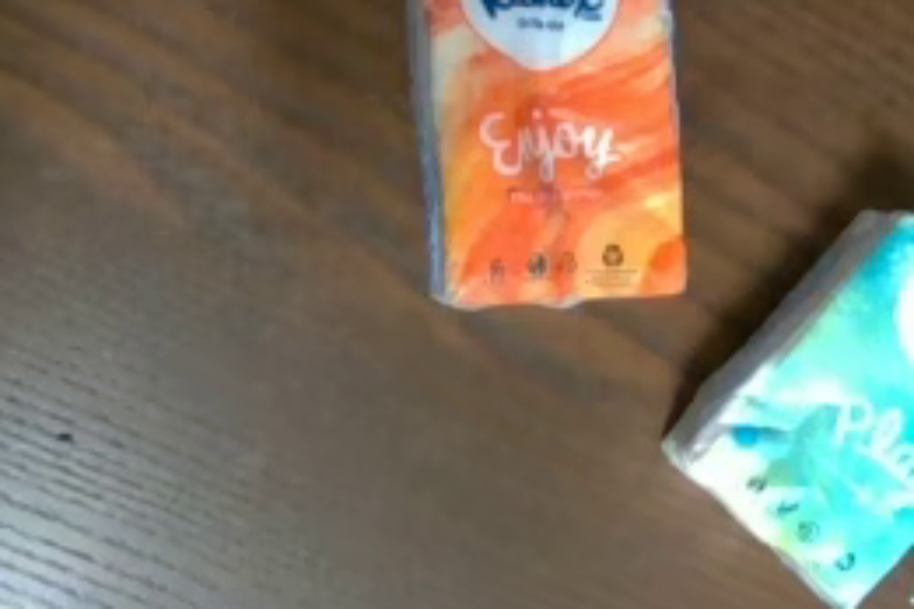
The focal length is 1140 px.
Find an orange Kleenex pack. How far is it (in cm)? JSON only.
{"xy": [544, 5], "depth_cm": 23.0}
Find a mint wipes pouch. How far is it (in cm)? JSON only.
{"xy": [894, 372], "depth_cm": 23.8}
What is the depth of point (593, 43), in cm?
23.2
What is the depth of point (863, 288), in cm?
23.9
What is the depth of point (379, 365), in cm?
26.3
